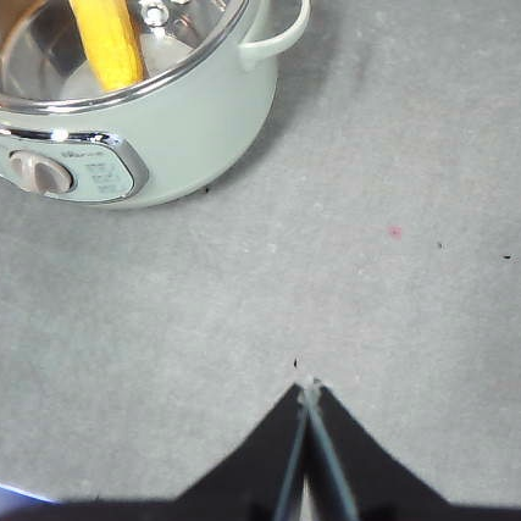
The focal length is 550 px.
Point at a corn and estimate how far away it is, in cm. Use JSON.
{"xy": [107, 43], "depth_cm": 40.5}
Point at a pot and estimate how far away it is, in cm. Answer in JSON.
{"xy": [158, 134], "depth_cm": 35.5}
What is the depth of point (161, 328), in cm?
41.5
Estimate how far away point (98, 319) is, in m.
0.418
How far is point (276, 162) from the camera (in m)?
0.464
